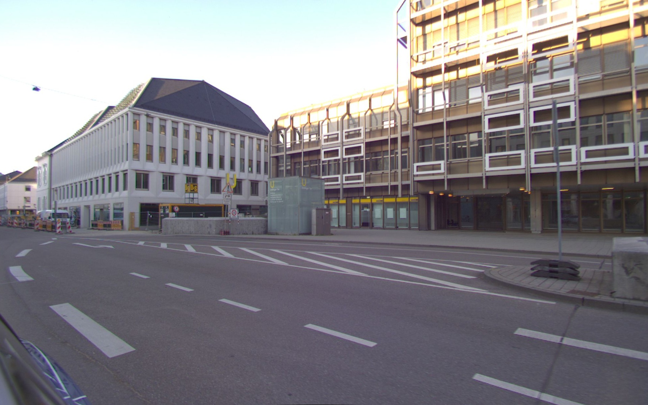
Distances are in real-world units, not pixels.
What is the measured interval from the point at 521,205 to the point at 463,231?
7.68 meters

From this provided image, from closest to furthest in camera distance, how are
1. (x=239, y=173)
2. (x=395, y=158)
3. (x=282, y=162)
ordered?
(x=395, y=158), (x=282, y=162), (x=239, y=173)

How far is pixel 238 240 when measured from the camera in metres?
20.5

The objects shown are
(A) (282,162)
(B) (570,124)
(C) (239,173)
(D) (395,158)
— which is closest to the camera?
(B) (570,124)

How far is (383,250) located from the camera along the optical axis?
13.9 m

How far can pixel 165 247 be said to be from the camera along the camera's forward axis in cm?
1445

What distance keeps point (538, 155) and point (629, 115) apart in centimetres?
475

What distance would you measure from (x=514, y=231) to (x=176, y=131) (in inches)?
1492

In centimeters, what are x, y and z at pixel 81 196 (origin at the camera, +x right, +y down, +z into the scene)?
(-3430, -61, 4857)

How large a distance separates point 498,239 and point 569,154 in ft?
21.1

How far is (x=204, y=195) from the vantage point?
4333cm

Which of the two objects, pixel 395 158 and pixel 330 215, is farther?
pixel 395 158

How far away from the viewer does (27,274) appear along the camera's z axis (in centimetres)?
825

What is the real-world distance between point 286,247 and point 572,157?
18.2m

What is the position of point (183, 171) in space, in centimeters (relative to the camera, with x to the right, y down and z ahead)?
(-1667, -352, 4142)

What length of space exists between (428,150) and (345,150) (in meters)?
8.07

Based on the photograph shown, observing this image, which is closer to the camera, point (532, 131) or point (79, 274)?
point (79, 274)

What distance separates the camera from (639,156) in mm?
17754

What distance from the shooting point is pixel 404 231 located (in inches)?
1156

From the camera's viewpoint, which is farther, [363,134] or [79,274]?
[363,134]

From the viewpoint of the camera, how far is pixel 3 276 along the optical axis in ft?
26.5

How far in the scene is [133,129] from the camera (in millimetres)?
37495

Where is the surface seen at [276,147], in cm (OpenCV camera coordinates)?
(-500, -605, 3933)
